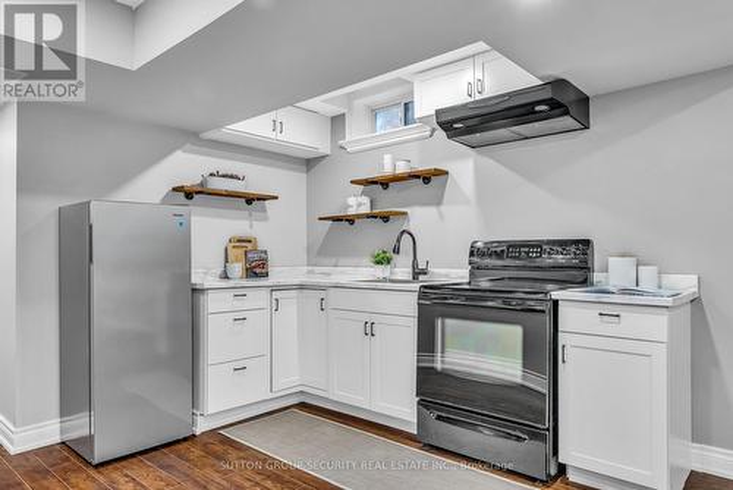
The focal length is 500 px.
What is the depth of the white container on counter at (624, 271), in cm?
269.9
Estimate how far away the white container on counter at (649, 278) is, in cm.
262.5
